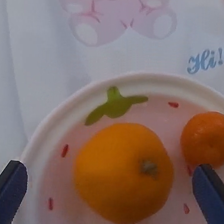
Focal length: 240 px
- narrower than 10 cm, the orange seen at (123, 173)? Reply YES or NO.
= YES.
